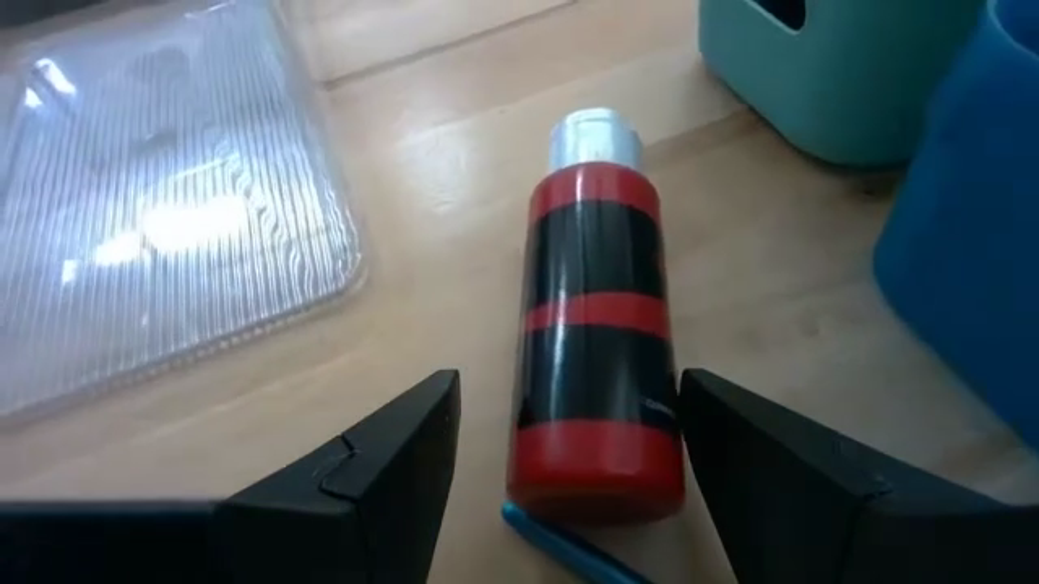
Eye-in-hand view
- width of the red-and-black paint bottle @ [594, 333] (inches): 1.2
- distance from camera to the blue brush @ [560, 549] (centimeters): 10.7
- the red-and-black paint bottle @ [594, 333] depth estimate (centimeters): 9.8
